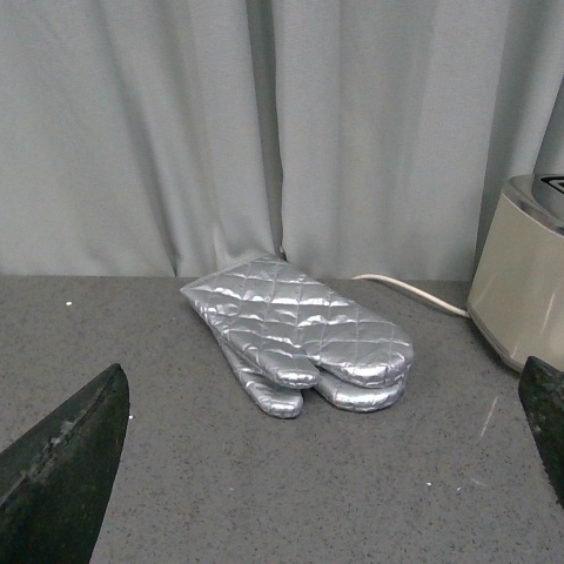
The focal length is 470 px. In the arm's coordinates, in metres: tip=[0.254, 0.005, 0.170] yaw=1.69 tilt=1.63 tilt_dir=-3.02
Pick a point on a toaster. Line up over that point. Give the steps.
Toaster: pixel (561, 294)
Where the gripper would land: below the picture
Error right in the picture ≈ 0.265 m
Error up in the picture ≈ 0.308 m
Picture right, in the arm's axes = (cos(yaw), sin(yaw)) = (cos(1.69), sin(1.69)) = (-0.119, 0.993)
Picture up, in the arm's axes = (-sin(yaw), cos(yaw)) = (-0.993, -0.119)
Move = error right × picture right + error up × picture up = 0.265 × (-0.119, 0.993) + 0.308 × (-0.993, -0.119) = (-0.337, 0.226) m
Goal = tip + move = (0.254, 0.005) + (-0.337, 0.226) = (-0.083, 0.231) m
Distance to move = √((-0.337)² + 0.226²) = 0.406 m
Already lined up (within 0.02 m)? 0.406 ≥ 0.02, so no
